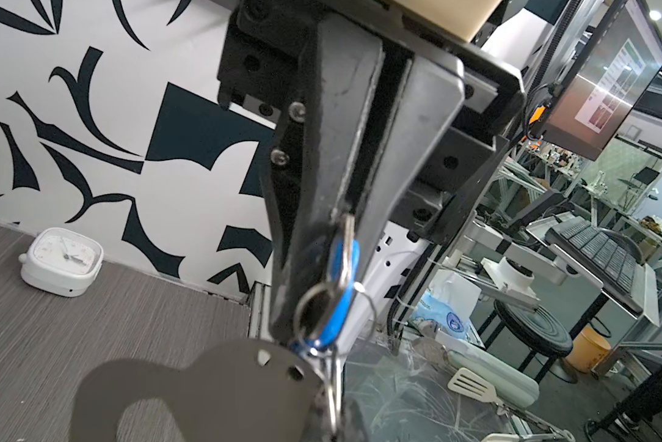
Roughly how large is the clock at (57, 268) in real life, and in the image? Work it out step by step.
True span ≈ 9.2 cm
Endpoints: (50, 293), (70, 230)
Apparent span = √((70 − 50)² + (293 − 230)²) = 66 px
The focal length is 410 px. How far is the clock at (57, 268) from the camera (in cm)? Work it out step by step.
Distance from the camera = focal length × true span ÷ apparent span = 410 × 9.2 ÷ 66 = 57.2 cm
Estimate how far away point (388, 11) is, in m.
0.127
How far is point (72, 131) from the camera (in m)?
0.669
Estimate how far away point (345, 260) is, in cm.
9.1
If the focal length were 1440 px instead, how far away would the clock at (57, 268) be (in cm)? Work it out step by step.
Distance from the camera = focal length × true span ÷ apparent span = 1440 × 9.2 ÷ 66 = 200.7 cm
